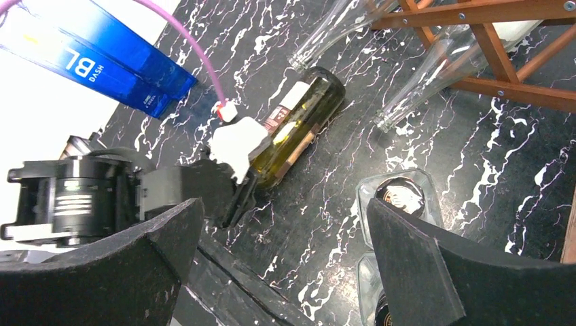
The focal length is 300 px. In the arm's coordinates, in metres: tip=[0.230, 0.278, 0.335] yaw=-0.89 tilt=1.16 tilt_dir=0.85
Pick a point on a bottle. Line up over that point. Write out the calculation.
Bottle: at (312, 100)
Where the gripper would land: (360, 228)
Gap right in the picture: about -0.046 m
Gap up in the picture: about 0.179 m
Picture right, in the arm's axes = (cos(yaw), sin(yaw)) = (cos(-0.89), sin(-0.89)) = (0.629, -0.777)
Picture up, in the arm's axes = (-sin(yaw), cos(yaw)) = (0.777, 0.629)
Move = gap right * picture right + gap up * picture up = -0.046 * (0.629, -0.777) + 0.179 * (0.777, 0.629) = (0.110, 0.148) m
New position = tip + move = (0.230, 0.278) + (0.110, 0.148) = (0.340, 0.426) m
Length of the move = sqrt(0.110^2 + 0.148^2) = 0.184 m
Lined up to begin with (within 0.02 m)? 0.184 >= 0.02, so no
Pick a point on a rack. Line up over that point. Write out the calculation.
Rack: at (479, 13)
Where the gripper would land: (360, 228)
Gap right in the picture: about 0.145 m
Gap up in the picture: about 0.190 m
Picture right, in the arm's axes = (cos(yaw), sin(yaw)) = (cos(-0.89), sin(-0.89)) = (0.629, -0.777)
Picture up, in the arm's axes = (-sin(yaw), cos(yaw)) = (0.777, 0.629)
Move = gap right * picture right + gap up * picture up = 0.145 * (0.629, -0.777) + 0.190 * (0.777, 0.629) = (0.239, 0.007) m
New position = tip + move = (0.230, 0.278) + (0.239, 0.007) = (0.469, 0.285) m
Length of the move = sqrt(0.239^2 + 0.007^2) = 0.239 m
Lined up to begin with (within 0.02 m)? 0.239 >= 0.02, so no
